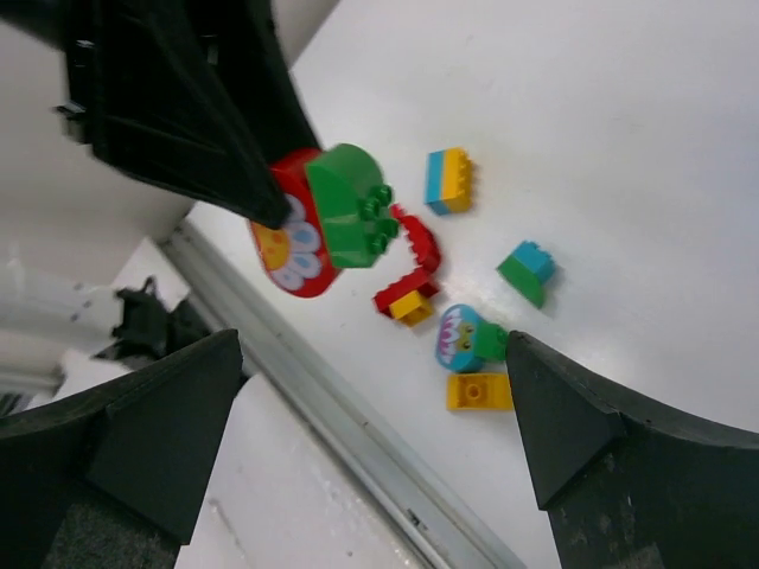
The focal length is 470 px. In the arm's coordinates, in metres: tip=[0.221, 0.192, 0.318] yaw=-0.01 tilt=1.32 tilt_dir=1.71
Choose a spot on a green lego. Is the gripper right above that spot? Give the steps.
Green lego: at (351, 195)
Where the gripper would land: (563, 430)
Error right in the image ≈ -0.014 m
Error up in the image ≈ 0.062 m
Image right, in the arm's axes = (cos(yaw), sin(yaw)) = (cos(-0.01), sin(-0.01)) = (1.000, -0.010)
Image up, in the arm's axes = (-sin(yaw), cos(yaw)) = (0.010, 1.000)
Move = error right × image right + error up × image up = -0.014 × (1.000, -0.010) + 0.062 × (0.010, 1.000) = (-0.013, 0.062) m
Target = tip + move = (0.221, 0.192) + (-0.013, 0.062) = (0.208, 0.254) m
Length of the move = √((-0.013)² + 0.062²) = 0.063 m
Lined up (within 0.02 m)? 0.063 ≥ 0.02, so no
